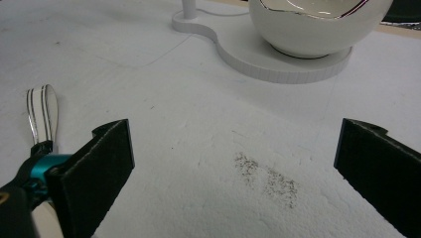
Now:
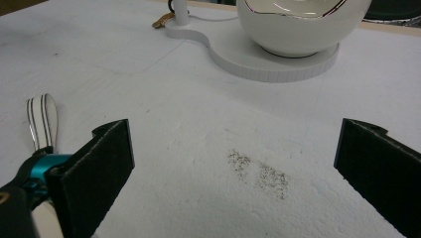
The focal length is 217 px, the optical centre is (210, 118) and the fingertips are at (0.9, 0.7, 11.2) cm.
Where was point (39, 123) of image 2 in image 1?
[39, 115]
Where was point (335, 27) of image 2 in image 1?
[351, 29]
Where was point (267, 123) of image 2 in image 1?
[276, 126]
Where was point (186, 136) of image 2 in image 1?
[191, 136]
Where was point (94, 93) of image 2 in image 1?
[97, 86]
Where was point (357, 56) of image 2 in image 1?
[370, 59]
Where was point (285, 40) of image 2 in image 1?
[298, 40]
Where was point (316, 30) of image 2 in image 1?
[331, 31]
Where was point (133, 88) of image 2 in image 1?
[137, 83]
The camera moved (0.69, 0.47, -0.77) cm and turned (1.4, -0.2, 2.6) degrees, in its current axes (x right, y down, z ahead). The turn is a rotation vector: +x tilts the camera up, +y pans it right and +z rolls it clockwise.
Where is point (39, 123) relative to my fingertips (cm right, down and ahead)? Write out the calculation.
Same point in image 1: (39, 115)
Lens distortion: small
Corrected for the turn = (39, 115) rotated by (-1.4, 0.2, -2.6) degrees = (40, 128)
Shift in y = 128 - 123 = 5 px, too small to triangulate
Estimated depth ≈ 19.9 cm
Right of the camera = (x - centre x) * depth / focal length = (39 - 210) * 19.9 / 217 = -15.7 cm
Down from the camera = (y - centre y) * depth / focal length = (123 - 118) * 19.9 / 217 = 0.5 cm
Offset = (right, down, depth) - fingertips = (-15.7, 0.5, 19.9) - (0.9, 0.7, 11.2) = (-16.6, -0.2, 8.7) cm
Between the fingers? no
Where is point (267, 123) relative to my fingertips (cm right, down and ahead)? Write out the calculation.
Same point in image 1: (276, 126)
Lens distortion: small
Corrected for the turn = (276, 126) rotated by (-1.4, 0.2, -2.6) degrees = (277, 128)
Shift in x = 277 - 267 = 10 px
Pixels from centre = 277 - 210 = 67 px
Depth = (focal length * move right - pixels from centre * move ahead) / shift = (217 * 0.69 - 67 * (-0.77)) / 10 = (149.73 - (-51.59)) / 10 = 201.32 / 10 = 20.1 cm
Right of the camera = (x - centre x) * depth / focal length = (267 - 210) * 20.1 / 217 = 5.3 cm
Down from the camera = (y - centre y) * depth / focal length = (123 - 118) * 20.1 / 217 = 0.5 cm
Offset = (right, down, depth) - fingertips = (5.3, 0.5, 20.1) - (0.9, 0.7, 11.2) = (4.4, -0.2, 8.9) cm
Between the fingers? no
